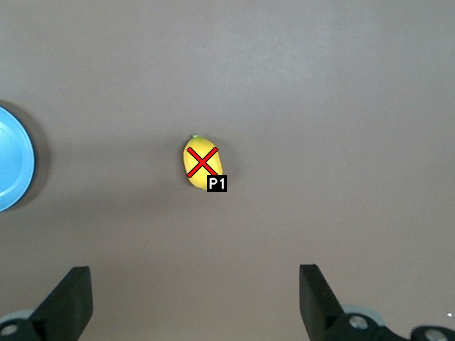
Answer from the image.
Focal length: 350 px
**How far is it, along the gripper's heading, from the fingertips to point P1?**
15.6in

